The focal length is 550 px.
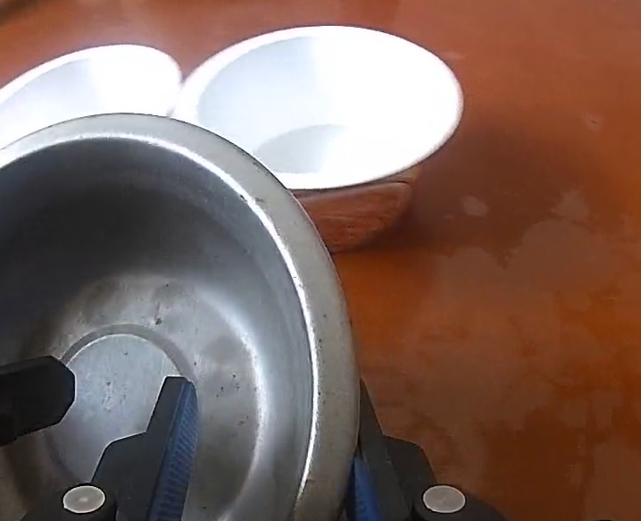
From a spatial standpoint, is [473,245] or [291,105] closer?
[473,245]

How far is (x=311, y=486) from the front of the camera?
0.091m

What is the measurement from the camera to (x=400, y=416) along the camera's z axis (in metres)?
0.176

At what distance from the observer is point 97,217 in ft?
0.491

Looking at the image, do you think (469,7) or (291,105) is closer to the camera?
(291,105)

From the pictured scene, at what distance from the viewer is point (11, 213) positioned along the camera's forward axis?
0.475 ft

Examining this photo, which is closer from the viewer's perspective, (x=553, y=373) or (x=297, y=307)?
(x=297, y=307)

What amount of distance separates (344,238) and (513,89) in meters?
0.153

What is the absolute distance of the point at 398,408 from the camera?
17.8 centimetres

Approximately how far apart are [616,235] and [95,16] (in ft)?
1.355

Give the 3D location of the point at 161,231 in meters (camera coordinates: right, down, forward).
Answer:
(-0.044, -0.008, 0.148)

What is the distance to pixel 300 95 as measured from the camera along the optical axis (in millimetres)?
250

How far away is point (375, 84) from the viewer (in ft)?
0.779

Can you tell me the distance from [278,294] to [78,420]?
0.251ft

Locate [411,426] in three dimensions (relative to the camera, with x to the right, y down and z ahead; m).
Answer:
(0.030, 0.054, 0.174)

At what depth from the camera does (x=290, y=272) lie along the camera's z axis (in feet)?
0.360

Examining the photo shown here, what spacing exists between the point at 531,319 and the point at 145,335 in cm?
13.6
